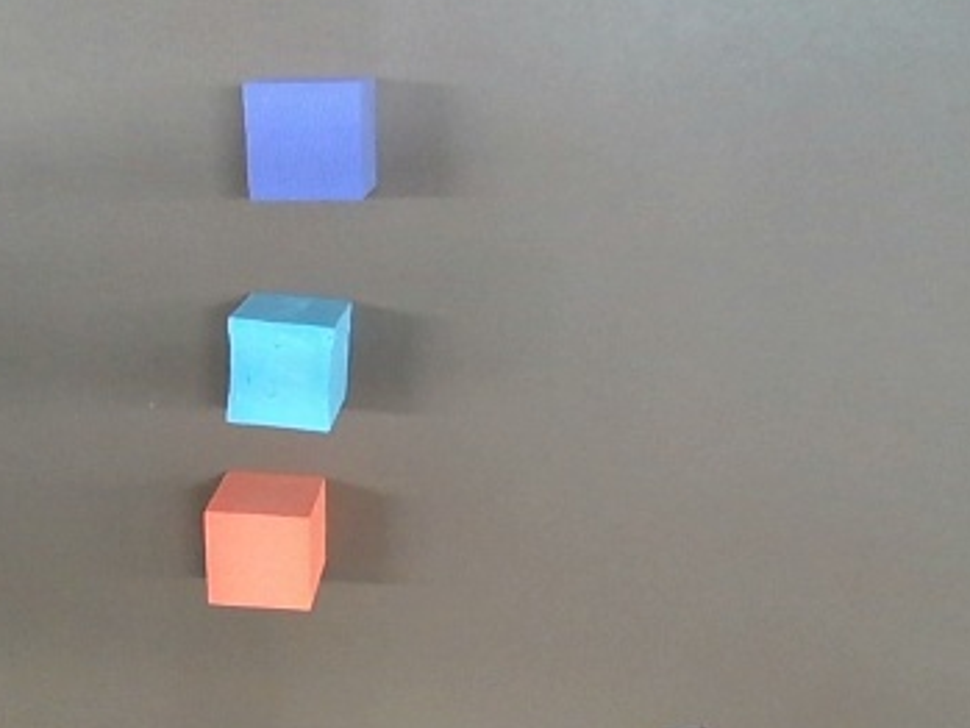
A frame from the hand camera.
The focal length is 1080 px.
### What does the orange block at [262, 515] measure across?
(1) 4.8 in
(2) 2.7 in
(2)

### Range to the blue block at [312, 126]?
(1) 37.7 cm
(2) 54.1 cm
(2)

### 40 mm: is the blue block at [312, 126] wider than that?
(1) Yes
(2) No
(1)

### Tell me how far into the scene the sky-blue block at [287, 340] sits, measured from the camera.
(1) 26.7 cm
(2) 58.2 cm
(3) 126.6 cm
(2)

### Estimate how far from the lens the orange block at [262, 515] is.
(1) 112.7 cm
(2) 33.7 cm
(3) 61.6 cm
(3)

